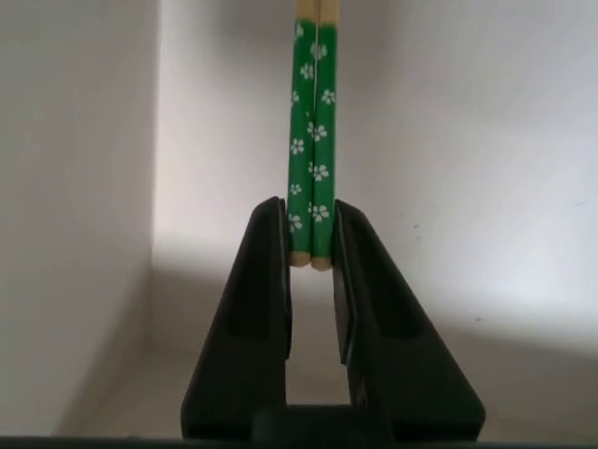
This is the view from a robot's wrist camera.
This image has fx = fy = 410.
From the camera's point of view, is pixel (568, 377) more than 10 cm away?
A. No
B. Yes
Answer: B
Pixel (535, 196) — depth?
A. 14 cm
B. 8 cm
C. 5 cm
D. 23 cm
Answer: D
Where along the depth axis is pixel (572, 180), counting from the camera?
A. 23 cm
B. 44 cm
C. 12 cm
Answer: A
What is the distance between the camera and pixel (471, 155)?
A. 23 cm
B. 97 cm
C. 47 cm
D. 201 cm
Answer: A
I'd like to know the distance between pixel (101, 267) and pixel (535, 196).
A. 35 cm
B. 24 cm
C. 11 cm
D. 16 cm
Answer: B
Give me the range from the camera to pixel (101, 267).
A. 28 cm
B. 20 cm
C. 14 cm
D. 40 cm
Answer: B
